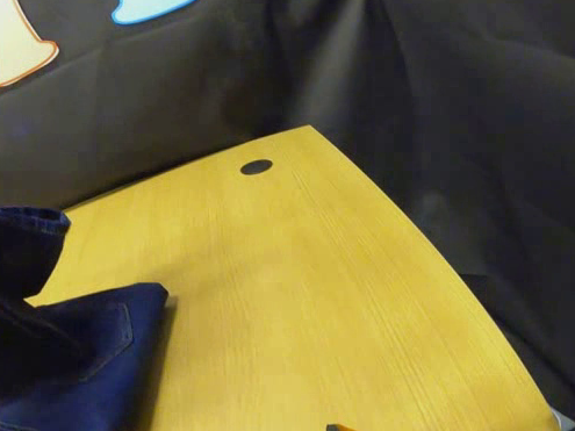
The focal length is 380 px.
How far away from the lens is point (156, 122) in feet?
2.338

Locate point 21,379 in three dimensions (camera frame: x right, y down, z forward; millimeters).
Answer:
(-251, 167, 254)

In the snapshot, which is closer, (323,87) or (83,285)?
(83,285)

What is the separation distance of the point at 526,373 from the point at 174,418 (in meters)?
0.294

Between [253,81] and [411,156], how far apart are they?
1.483ft

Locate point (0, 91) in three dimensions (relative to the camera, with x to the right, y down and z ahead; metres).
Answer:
(-0.568, -0.337, 0.571)

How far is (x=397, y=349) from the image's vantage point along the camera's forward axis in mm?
280

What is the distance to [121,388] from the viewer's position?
25.1 centimetres

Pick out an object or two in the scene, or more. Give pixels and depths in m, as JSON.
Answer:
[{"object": "jeans", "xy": [40, 365], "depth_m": 0.269}, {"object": "black cloth wall", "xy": [471, 88], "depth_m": 0.682}]

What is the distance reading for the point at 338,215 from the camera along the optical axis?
0.471 metres

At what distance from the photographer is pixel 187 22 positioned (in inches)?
25.08

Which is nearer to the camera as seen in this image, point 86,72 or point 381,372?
point 381,372

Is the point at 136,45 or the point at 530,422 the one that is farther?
the point at 136,45

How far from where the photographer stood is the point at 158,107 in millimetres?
700

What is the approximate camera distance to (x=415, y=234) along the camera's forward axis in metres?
0.405

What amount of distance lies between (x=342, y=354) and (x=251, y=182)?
1.268 ft

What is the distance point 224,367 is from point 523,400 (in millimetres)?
255

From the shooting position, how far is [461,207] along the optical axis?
86.4cm
